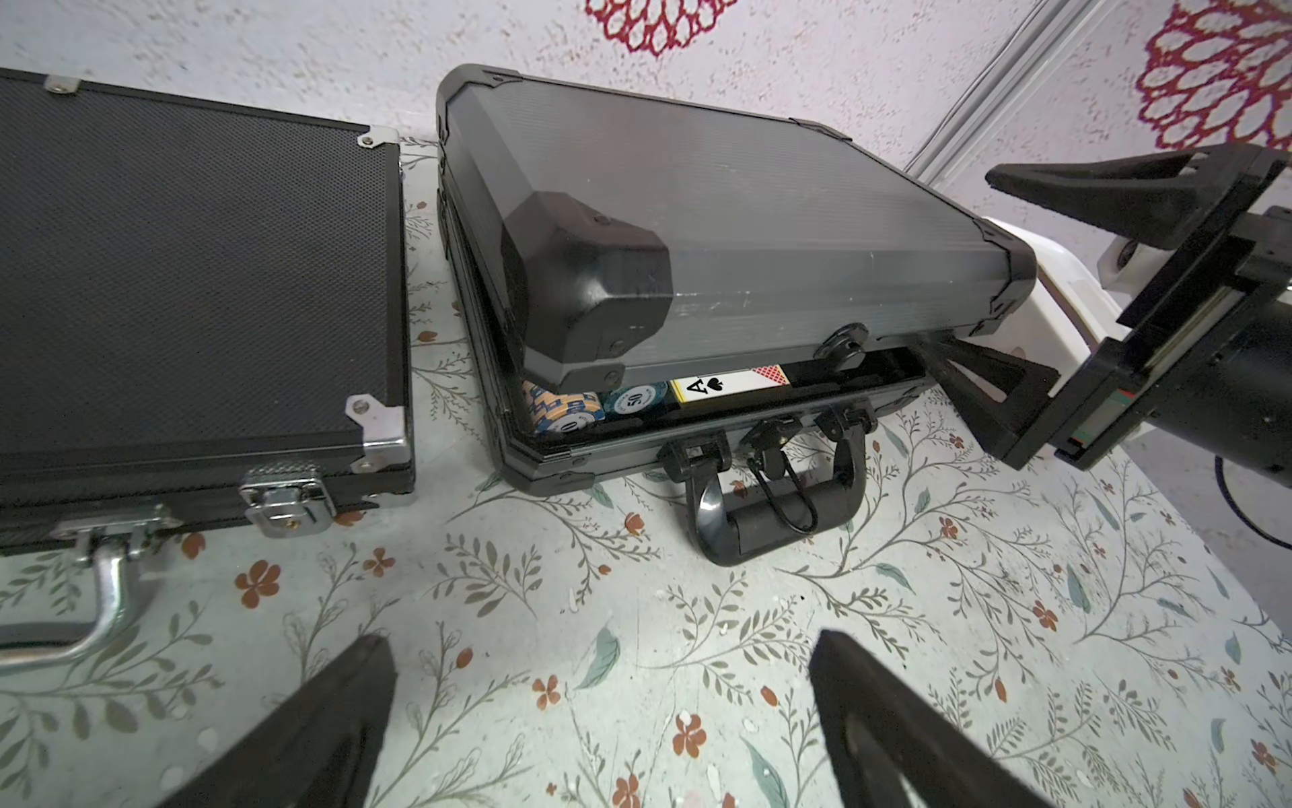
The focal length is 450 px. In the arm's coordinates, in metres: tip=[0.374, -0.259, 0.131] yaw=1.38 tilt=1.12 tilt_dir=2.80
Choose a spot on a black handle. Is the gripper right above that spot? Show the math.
Black handle: pixel (737, 534)
Where the gripper would land: (531, 703)
Error right in the picture ≈ 0.096 m
Error up in the picture ≈ 0.069 m
Picture right, in the arm's axes = (cos(yaw), sin(yaw)) = (cos(1.38), sin(1.38)) = (0.190, 0.982)
Picture up, in the arm's axes = (-sin(yaw), cos(yaw)) = (-0.982, 0.190)
Move = error right × picture right + error up × picture up = 0.096 × (0.190, 0.982) + 0.069 × (-0.982, 0.190) = (-0.050, 0.107) m
New position = tip + move = (0.374, -0.259) + (-0.050, 0.107) = (0.324, -0.152) m
Length of the move = √((-0.050)² + 0.107²) = 0.118 m
Lined up (within 0.02 m)? 0.118 ≥ 0.02, so no
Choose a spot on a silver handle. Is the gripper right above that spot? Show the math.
Silver handle: pixel (114, 607)
Where the gripper would land: (531, 703)
Error right in the picture ≈ -0.150 m
Error up in the picture ≈ 0.023 m
Picture right, in the arm's axes = (cos(yaw), sin(yaw)) = (cos(1.38), sin(1.38)) = (0.190, 0.982)
Picture up, in the arm's axes = (-sin(yaw), cos(yaw)) = (-0.982, 0.190)
Move = error right × picture right + error up × picture up = -0.150 × (0.190, 0.982) + 0.023 × (-0.982, 0.190) = (-0.051, -0.143) m
New position = tip + move = (0.374, -0.259) + (-0.051, -0.143) = (0.323, -0.402) m
Length of the move = √((-0.051)² + (-0.143)²) = 0.152 m
Lined up (within 0.02 m)? 0.152 ≥ 0.02, so no
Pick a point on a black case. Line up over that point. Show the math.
Black case: pixel (204, 304)
Where the gripper would land: (531, 703)
Error right in the picture ≈ -0.150 m
Error up in the picture ≈ 0.119 m
Picture right, in the arm's axes = (cos(yaw), sin(yaw)) = (cos(1.38), sin(1.38)) = (0.190, 0.982)
Picture up, in the arm's axes = (-sin(yaw), cos(yaw)) = (-0.982, 0.190)
Move = error right × picture right + error up × picture up = -0.150 × (0.190, 0.982) + 0.119 × (-0.982, 0.190) = (-0.145, -0.125) m
New position = tip + move = (0.374, -0.259) + (-0.145, -0.125) = (0.229, -0.384) m
Length of the move = √((-0.145)² + (-0.125)²) = 0.191 m
Lined up before the move (within 0.02 m)? 0.191 ≥ 0.02, so no
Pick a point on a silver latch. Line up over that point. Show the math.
Silver latch: pixel (289, 500)
Where the gripper would land: (531, 703)
Error right in the picture ≈ -0.102 m
Error up in the picture ≈ 0.057 m
Picture right, in the arm's axes = (cos(yaw), sin(yaw)) = (cos(1.38), sin(1.38)) = (0.190, 0.982)
Picture up, in the arm's axes = (-sin(yaw), cos(yaw)) = (-0.982, 0.190)
Move = error right × picture right + error up × picture up = -0.102 × (0.190, 0.982) + 0.057 × (-0.982, 0.190) = (-0.075, -0.089) m
New position = tip + move = (0.374, -0.259) + (-0.075, -0.089) = (0.299, -0.348) m
Length of the move = √((-0.075)² + (-0.089)²) = 0.116 m
Lined up before the move (within 0.02 m)? 0.116 ≥ 0.02, so no
